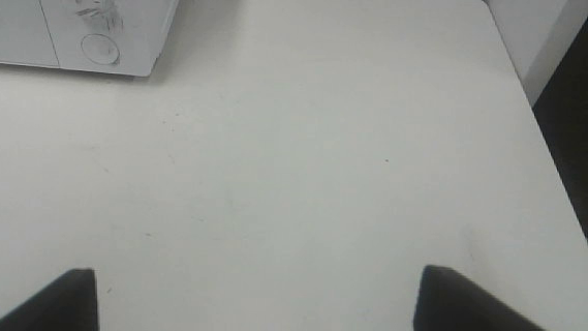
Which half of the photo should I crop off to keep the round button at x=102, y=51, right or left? right
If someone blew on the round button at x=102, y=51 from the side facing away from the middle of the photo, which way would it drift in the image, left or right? right
